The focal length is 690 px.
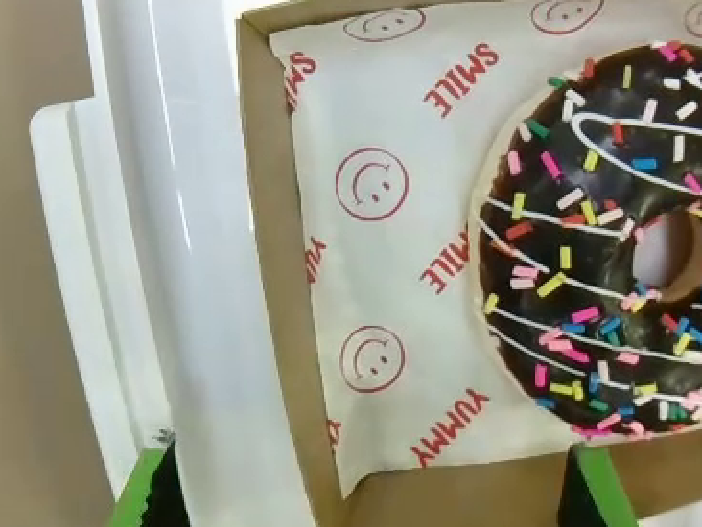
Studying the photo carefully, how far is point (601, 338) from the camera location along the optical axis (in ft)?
0.467

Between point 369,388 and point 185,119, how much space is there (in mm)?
80

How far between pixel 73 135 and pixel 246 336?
0.064m

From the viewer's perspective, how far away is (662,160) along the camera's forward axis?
0.133 metres

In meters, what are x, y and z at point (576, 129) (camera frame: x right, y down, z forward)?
(0.046, -0.027, 0.135)

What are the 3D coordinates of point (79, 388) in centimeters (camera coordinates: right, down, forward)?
(-7.6, 3.5, 18.2)

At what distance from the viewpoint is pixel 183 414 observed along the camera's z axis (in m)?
0.167

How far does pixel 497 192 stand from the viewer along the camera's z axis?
0.144 m

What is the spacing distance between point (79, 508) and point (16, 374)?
0.046 m

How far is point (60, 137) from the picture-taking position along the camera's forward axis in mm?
143

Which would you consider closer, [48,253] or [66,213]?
[66,213]

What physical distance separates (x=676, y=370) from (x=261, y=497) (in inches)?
4.37

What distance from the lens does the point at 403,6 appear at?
14.2 centimetres

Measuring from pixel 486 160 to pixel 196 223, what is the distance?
70 mm

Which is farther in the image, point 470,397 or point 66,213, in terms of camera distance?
point 470,397

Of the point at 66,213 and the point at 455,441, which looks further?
the point at 455,441

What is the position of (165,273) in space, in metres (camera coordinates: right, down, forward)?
(-0.044, 0.002, 0.163)

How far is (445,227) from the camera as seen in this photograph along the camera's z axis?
0.169m

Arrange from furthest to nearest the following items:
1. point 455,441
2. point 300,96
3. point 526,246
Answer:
1. point 455,441
2. point 300,96
3. point 526,246

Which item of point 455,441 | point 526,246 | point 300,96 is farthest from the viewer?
point 455,441

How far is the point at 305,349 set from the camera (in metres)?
0.163

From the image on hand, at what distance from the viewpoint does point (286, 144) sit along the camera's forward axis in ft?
0.515

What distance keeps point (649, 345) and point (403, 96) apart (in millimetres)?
81
